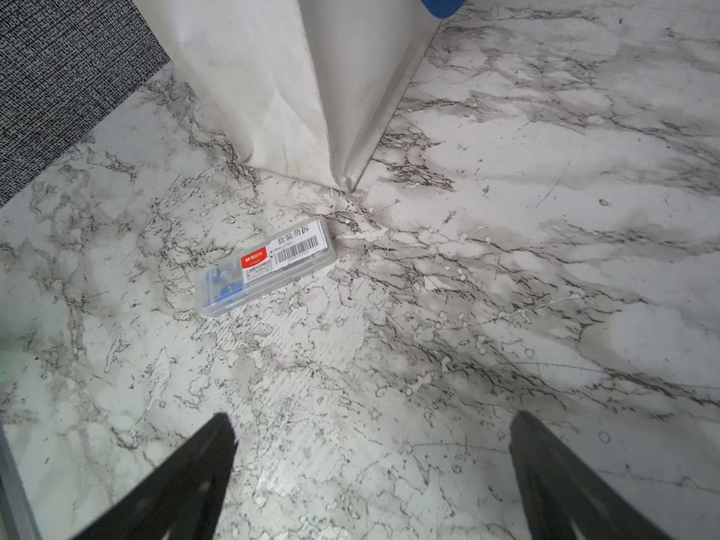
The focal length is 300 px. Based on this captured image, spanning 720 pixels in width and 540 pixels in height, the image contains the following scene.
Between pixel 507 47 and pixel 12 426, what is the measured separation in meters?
0.589

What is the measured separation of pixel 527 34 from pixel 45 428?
0.588 m

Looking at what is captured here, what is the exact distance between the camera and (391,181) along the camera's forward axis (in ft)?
0.937

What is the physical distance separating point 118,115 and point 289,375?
0.506 m

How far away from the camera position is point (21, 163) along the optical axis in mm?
493

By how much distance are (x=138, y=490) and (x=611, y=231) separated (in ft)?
0.931

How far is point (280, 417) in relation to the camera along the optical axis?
0.220 meters

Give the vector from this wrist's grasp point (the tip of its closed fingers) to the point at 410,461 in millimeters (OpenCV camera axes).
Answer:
(27, 62, 92)

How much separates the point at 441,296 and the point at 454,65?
0.854 feet

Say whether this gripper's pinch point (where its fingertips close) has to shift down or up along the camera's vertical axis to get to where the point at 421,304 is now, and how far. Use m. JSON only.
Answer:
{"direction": "up", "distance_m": 0.024}

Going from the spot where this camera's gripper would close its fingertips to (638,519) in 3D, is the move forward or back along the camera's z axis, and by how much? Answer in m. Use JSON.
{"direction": "back", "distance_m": 0.039}

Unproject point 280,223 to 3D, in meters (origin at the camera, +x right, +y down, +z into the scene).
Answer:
(-0.078, -0.043, 0.299)

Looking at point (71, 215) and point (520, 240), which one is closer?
point (520, 240)

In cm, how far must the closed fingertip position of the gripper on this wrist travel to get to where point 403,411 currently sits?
11.4

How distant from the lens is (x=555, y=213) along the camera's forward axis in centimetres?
23.0

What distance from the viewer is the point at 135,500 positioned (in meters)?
0.066

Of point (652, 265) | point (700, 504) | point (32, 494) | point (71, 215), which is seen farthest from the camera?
point (71, 215)

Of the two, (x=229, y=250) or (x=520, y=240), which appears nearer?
(x=520, y=240)

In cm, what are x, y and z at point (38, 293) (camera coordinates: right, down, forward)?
(-35.3, 2.4, 34.6)

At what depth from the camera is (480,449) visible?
0.596 ft

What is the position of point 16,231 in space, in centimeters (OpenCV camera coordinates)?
(-44.7, -4.7, 40.9)

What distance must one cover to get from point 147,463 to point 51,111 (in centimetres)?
56.4

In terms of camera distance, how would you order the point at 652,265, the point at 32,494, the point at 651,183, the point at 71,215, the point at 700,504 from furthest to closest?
the point at 71,215 → the point at 32,494 → the point at 651,183 → the point at 652,265 → the point at 700,504

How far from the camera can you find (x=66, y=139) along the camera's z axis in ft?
1.704

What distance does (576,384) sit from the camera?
18.2 cm

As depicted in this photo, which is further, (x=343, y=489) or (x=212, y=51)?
(x=212, y=51)

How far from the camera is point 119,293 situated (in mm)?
314
